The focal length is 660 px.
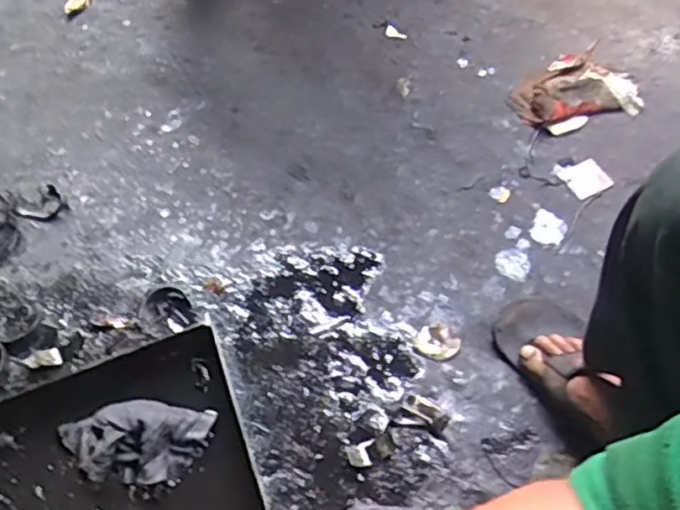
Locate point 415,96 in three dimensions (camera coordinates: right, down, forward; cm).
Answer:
(13.0, -27.5, 112.2)

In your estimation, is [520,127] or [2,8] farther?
[2,8]

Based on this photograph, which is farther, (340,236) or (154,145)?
(154,145)

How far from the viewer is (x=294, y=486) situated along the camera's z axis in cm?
77.9

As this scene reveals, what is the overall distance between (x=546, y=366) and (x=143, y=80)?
0.85 m

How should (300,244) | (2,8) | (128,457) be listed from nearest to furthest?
(128,457), (300,244), (2,8)

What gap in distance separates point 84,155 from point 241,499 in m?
0.64

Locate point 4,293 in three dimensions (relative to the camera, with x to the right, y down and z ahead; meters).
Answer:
(-0.479, 0.054, 0.952)

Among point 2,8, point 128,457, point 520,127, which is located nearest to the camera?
point 128,457

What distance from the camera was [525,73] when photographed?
3.811 ft

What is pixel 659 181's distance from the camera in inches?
15.47

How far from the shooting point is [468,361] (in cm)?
85.0

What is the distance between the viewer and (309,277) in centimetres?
93.5

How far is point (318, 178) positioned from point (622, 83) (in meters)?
0.55

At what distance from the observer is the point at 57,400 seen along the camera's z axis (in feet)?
2.71

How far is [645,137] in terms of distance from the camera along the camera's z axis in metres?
1.04

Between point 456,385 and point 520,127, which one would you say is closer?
point 456,385

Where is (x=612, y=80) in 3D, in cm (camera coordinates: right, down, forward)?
(46.6, -29.9, 110.0)

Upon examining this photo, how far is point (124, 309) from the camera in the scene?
3.017 ft

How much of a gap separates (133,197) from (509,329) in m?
0.61

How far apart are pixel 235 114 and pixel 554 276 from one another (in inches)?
23.61

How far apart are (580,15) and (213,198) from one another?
2.485 feet

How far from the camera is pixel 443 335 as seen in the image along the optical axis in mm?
871
